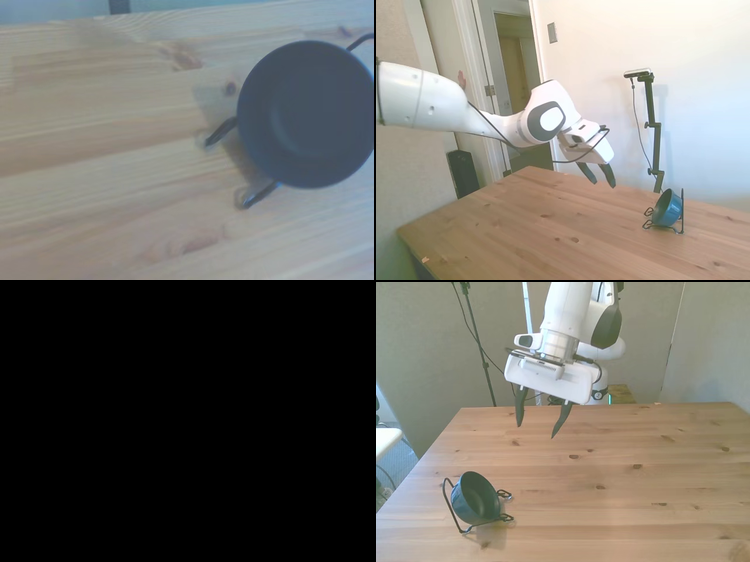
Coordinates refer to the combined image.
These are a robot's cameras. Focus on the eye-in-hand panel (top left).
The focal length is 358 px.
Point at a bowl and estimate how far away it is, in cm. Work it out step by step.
Position in the image: (306, 114)
Edges: (278, 48), (315, 188)
Apparent span = √((315 - 278)² + (188 - 48)²) = 145 px
Physical span ≈ 12.7 cm
Depth = focal length × physical span / apparent span = 358 × 12.7 / 145 = 31.4 cm
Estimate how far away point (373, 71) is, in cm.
45.9
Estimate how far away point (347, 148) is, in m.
0.330
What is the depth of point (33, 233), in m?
0.297
